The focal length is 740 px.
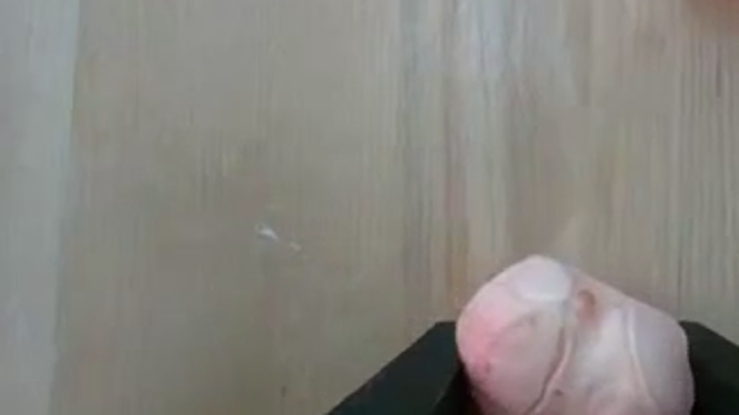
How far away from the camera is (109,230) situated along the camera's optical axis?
0.388 ft

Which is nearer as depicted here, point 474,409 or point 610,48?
point 474,409

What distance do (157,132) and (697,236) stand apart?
3.40 inches

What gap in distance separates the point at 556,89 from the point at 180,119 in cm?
5.9

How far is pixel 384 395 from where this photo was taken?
80mm

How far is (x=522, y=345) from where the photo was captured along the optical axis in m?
0.086

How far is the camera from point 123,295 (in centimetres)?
11.7

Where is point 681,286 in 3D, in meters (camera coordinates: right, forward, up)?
(0.050, 0.112, -0.013)

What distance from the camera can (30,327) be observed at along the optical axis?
117 mm

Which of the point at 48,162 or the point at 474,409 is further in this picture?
the point at 48,162

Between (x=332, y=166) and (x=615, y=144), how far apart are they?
0.046m

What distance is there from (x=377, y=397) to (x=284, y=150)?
0.165 ft

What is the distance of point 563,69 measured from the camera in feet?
0.385

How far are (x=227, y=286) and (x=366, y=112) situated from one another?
34 millimetres

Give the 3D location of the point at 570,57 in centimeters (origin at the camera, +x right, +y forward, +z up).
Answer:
(3.3, 11.8, 2.5)

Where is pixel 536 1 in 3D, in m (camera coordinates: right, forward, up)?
(0.027, 0.119, 0.034)

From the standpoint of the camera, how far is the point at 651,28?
0.386ft

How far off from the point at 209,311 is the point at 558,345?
0.181ft

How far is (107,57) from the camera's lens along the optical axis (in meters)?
0.121

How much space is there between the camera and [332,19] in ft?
0.394
